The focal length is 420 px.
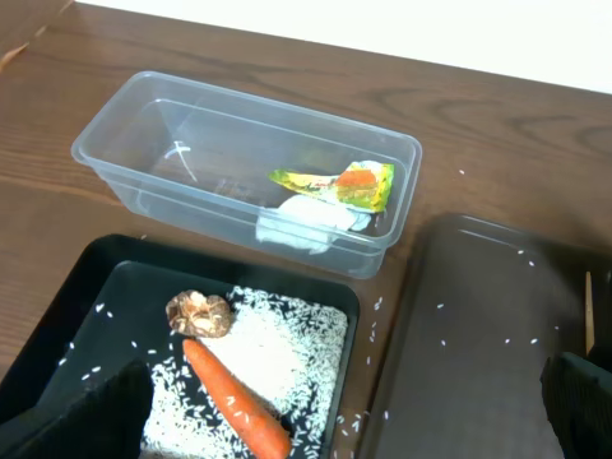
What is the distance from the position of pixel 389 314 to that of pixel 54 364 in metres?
0.313

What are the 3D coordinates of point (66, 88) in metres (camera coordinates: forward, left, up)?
(0.603, 0.327, 0.194)

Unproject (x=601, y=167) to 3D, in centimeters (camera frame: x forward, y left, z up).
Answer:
(50.1, -38.5, 8.1)

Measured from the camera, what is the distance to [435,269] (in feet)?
1.418

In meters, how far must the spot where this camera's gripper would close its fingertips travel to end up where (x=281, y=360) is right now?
0.309

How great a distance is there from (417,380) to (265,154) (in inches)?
11.88

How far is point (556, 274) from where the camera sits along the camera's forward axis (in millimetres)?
422

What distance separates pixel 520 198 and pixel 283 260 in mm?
295

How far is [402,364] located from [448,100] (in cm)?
38.1

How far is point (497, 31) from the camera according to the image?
0.548m

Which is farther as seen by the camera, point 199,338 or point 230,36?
point 230,36

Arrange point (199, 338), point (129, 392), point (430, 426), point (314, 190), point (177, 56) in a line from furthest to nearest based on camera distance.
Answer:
point (177, 56) > point (314, 190) > point (199, 338) > point (430, 426) > point (129, 392)

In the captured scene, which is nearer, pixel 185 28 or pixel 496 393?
pixel 496 393

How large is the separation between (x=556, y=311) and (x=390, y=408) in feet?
0.659

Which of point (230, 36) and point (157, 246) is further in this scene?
point (230, 36)

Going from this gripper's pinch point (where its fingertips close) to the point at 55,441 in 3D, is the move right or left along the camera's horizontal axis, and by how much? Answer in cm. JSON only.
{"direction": "left", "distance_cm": 4.9}

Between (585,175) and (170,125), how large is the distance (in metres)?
0.523

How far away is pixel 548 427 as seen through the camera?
34.7 centimetres

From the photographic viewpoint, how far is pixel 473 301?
411 mm

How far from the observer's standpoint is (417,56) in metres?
0.617

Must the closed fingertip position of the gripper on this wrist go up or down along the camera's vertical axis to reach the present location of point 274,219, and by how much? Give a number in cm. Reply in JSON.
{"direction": "up", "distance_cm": 4.2}

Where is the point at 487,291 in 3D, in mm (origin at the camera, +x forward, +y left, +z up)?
(416, -191, -65)

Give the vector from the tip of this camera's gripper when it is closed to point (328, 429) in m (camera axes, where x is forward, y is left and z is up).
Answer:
(0.261, -0.011, -0.139)

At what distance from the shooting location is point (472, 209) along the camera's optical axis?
0.473 meters

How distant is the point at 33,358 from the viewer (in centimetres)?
38.0

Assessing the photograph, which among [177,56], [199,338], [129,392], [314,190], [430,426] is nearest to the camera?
[129,392]

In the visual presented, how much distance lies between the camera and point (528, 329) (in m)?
0.394
